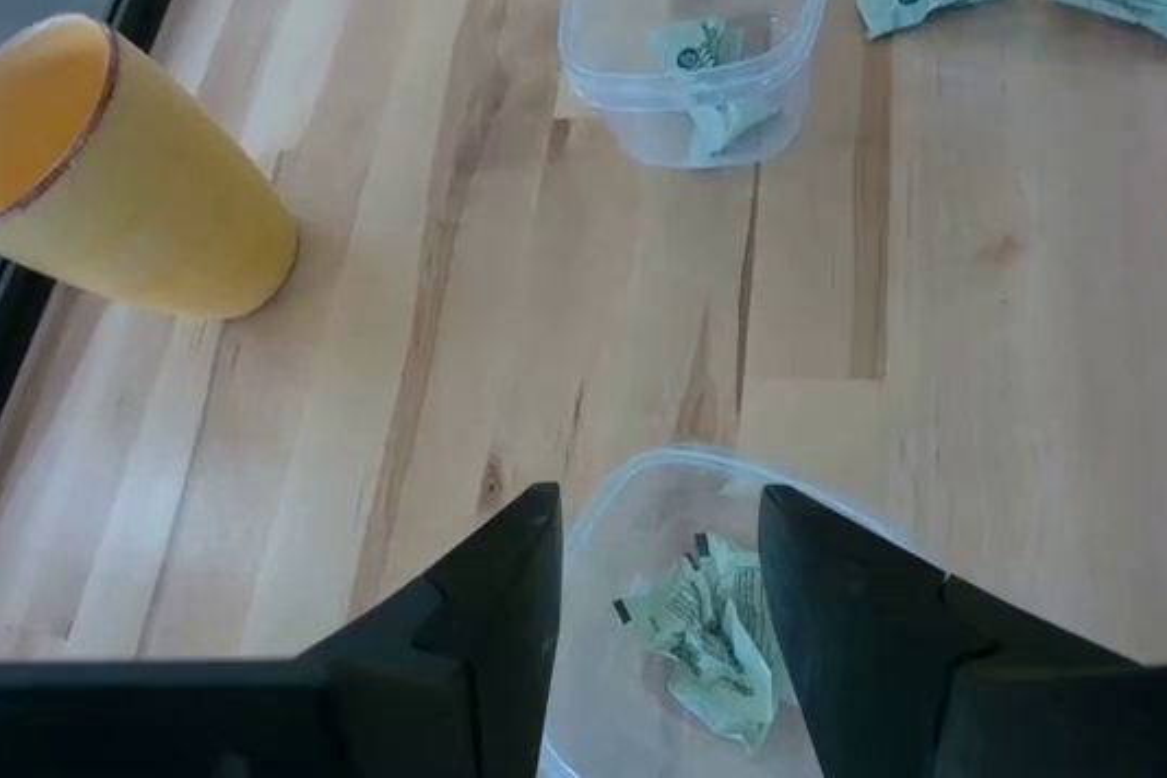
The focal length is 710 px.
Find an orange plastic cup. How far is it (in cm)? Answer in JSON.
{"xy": [90, 178], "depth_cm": 22.1}
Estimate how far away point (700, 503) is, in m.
0.222
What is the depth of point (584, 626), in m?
0.220
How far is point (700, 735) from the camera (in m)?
0.199
